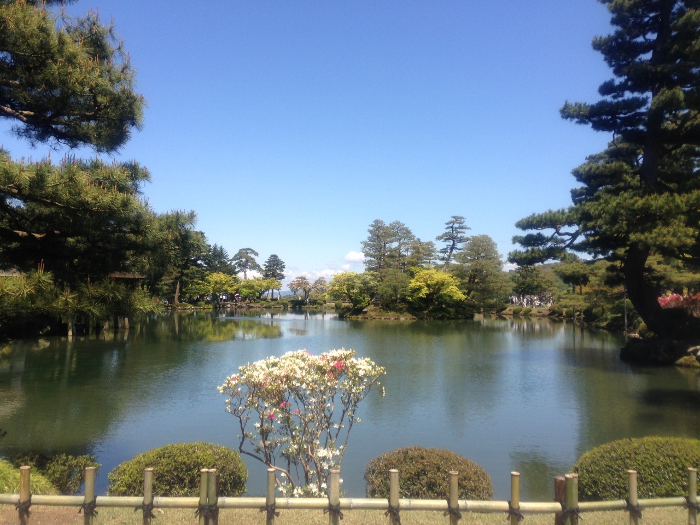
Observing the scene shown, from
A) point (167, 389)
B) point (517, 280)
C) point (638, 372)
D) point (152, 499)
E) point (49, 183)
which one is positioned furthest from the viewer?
point (517, 280)

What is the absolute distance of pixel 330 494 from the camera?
321 cm

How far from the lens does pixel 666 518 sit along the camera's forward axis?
3.46 metres

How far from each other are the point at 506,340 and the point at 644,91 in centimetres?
1174

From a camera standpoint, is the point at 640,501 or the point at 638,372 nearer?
the point at 640,501

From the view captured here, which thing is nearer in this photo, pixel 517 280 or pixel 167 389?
pixel 167 389

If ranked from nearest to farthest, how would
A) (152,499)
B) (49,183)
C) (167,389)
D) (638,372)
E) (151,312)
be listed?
1. (152,499)
2. (49,183)
3. (151,312)
4. (167,389)
5. (638,372)

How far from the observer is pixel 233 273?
5622 centimetres

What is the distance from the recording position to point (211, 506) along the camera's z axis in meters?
3.18

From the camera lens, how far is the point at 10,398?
9359 mm

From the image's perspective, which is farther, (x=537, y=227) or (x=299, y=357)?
(x=537, y=227)

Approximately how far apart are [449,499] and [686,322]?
46.9 ft

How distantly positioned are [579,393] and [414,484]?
775 cm

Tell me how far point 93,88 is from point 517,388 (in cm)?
1036

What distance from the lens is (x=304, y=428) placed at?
4961mm

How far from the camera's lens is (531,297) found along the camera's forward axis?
53.2m

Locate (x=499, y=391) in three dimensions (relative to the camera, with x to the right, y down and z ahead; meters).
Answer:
(3.40, 2.94, 10.88)

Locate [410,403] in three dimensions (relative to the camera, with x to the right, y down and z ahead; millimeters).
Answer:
(1209, 2817, 9570)

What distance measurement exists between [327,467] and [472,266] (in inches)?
1356

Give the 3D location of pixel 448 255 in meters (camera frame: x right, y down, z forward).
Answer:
(9.12, -0.64, 44.47)

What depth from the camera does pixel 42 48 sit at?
4145 mm

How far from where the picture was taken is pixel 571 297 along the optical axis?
92.6ft

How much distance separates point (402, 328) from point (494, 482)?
22422 mm
